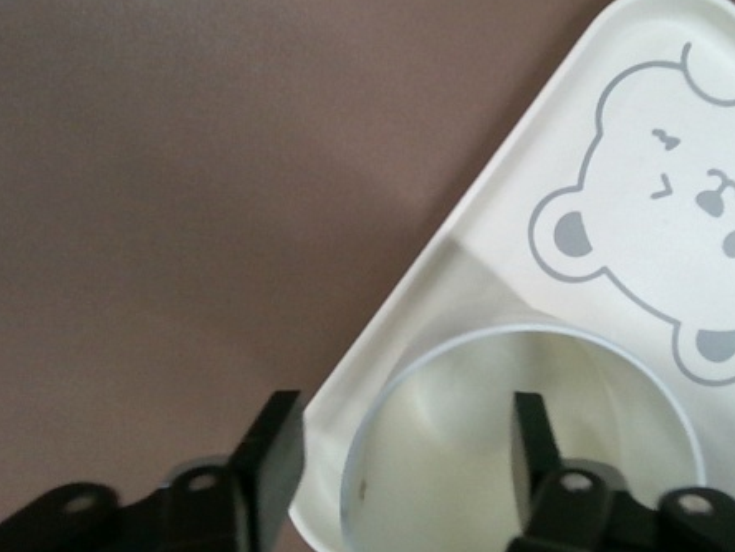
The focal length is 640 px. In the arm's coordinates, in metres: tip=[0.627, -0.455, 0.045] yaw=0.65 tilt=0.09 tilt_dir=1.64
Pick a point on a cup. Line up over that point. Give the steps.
Cup: pixel (427, 483)
Spot straight below the gripper: (407, 395)
Offset right in the picture: about 0.006 m
Offset up in the picture: about -0.022 m
Picture right, in the arm's axes = (cos(yaw), sin(yaw)) = (cos(0.65), sin(0.65)) = (0.796, 0.605)
Picture up, in the arm's axes = (-sin(yaw), cos(yaw)) = (-0.605, 0.796)
Move = offset right * picture right + offset up * picture up = 0.006 * (0.796, 0.605) + (-0.022) * (-0.605, 0.796) = (0.018, -0.014) m
Target = tip + move = (0.627, -0.455) + (0.018, -0.014) = (0.645, -0.469) m
Distance to move = sqrt(0.018^2 + (-0.014)^2) = 0.023 m
Lined up to begin with (within 0.02 m)? 0.023 >= 0.02, so no
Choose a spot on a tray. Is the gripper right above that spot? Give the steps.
Tray: pixel (692, 201)
Spot straight below the gripper: (407, 395)
Offset right in the picture: about 0.097 m
Offset up in the picture: about 0.062 m
Picture right, in the arm's axes = (cos(yaw), sin(yaw)) = (cos(0.65), sin(0.65)) = (0.796, 0.605)
Picture up, in the arm's axes = (-sin(yaw), cos(yaw)) = (-0.605, 0.796)
Move = offset right * picture right + offset up * picture up = 0.097 * (0.796, 0.605) + 0.062 * (-0.605, 0.796) = (0.040, 0.108) m
Target = tip + move = (0.627, -0.455) + (0.040, 0.108) = (0.667, -0.347) m
Distance to move = sqrt(0.040^2 + 0.108^2) = 0.115 m
Lined up (within 0.02 m)? 0.115 >= 0.02, so no
